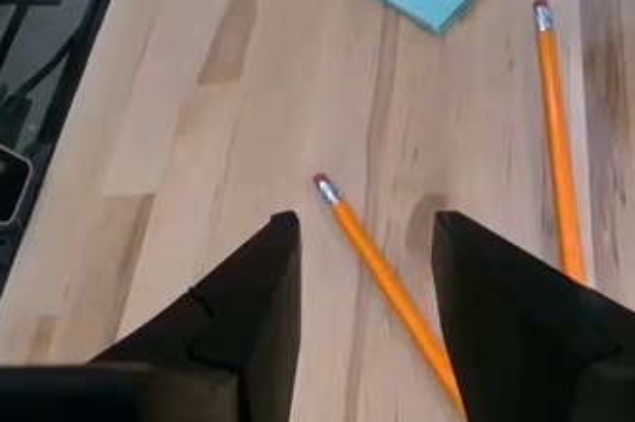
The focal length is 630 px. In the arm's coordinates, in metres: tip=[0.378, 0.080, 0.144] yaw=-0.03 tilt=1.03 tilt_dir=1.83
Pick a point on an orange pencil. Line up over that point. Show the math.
Orange pencil: pixel (382, 281)
Where the gripper would land: (520, 400)
Gap right in the picture ≈ -0.045 m
Gap up in the picture ≈ 0.049 m
Picture right, in the arm's axes = (cos(yaw), sin(yaw)) = (cos(-0.03), sin(-0.03)) = (1.000, -0.030)
Picture up, in the arm's axes = (-sin(yaw), cos(yaw)) = (0.030, 1.000)
Move = gap right × picture right + gap up × picture up = -0.045 × (1.000, -0.030) + 0.049 × (0.030, 1.000) = (-0.044, 0.050) m
Target = tip + move = (0.378, 0.080) + (-0.044, 0.050) = (0.334, 0.130) m
Distance to move = √((-0.044)² + 0.050²) = 0.067 m
Lined up before moving (within 0.02 m)? 0.067 ≥ 0.02, so no
